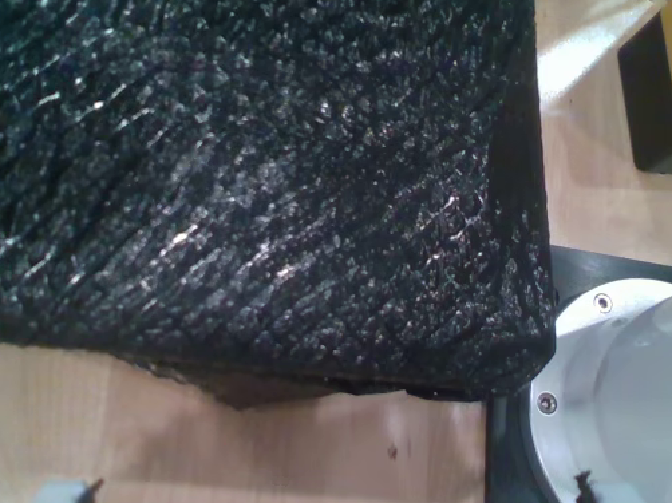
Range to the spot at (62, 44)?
Roughly 24.1 cm.

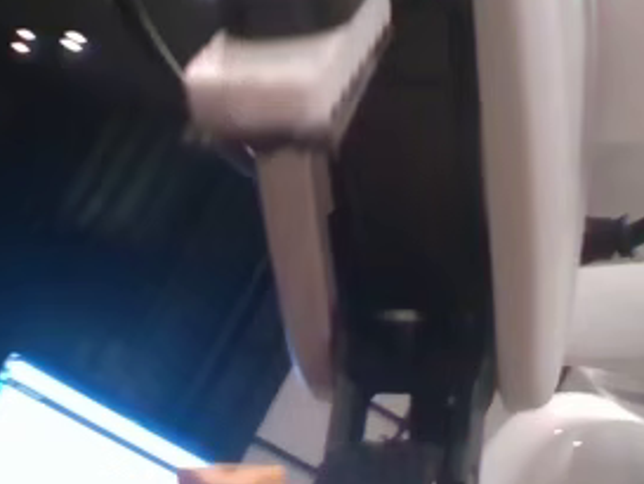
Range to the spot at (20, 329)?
Roughly 312.3 cm.

